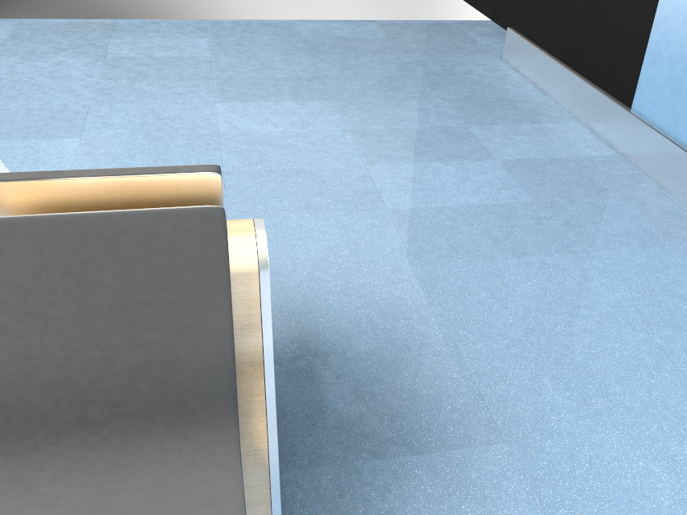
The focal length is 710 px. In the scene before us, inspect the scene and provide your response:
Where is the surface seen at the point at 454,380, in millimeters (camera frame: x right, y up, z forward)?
(367, -406, 2355)

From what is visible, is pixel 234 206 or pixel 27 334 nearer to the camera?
pixel 27 334

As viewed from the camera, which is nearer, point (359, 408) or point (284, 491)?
point (284, 491)

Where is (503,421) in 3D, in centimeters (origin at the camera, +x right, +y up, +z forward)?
(50, -51, 220)

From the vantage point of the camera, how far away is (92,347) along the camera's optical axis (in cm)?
144

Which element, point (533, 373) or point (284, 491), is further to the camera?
point (533, 373)

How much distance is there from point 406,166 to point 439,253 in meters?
0.87

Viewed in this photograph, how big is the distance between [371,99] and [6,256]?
3.51 m

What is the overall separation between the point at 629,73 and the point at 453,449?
335 centimetres

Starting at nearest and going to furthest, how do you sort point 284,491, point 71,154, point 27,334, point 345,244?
point 27,334
point 284,491
point 345,244
point 71,154

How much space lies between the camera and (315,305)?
8.79ft

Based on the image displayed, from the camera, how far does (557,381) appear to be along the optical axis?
2368 millimetres

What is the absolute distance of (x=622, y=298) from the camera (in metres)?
2.79

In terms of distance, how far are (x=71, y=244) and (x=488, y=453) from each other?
1.32m

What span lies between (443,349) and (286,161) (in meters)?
1.64

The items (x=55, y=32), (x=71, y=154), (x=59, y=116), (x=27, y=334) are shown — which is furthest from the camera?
(x=55, y=32)

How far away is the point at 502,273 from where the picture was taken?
2915mm

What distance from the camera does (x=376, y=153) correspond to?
3.89 metres

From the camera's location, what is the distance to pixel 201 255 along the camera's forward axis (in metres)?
1.45

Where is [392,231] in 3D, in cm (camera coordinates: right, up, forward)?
(22, 12, 317)

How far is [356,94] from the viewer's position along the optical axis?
4689 mm

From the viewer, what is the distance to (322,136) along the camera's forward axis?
406 centimetres

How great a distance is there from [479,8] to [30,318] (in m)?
6.35
